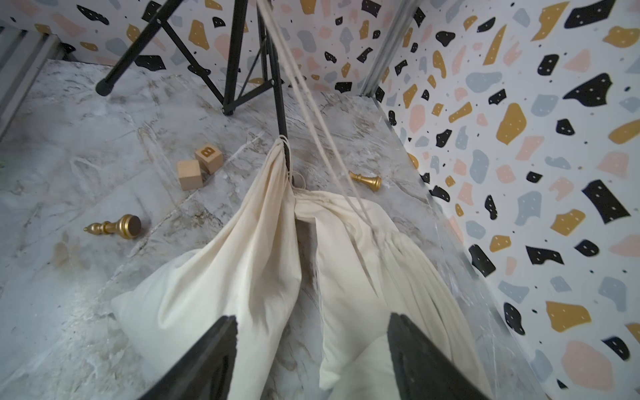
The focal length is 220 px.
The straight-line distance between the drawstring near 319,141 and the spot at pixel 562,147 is 39.2 cm.
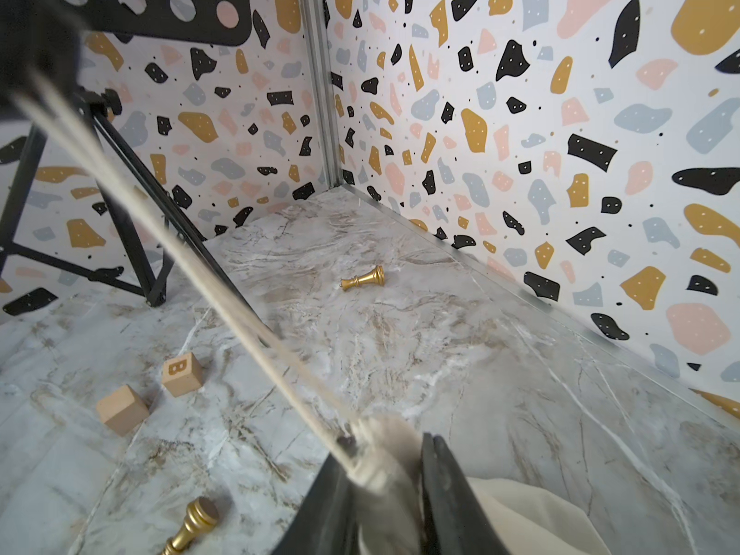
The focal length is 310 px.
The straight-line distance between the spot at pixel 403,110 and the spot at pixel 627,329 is 45.8 cm.
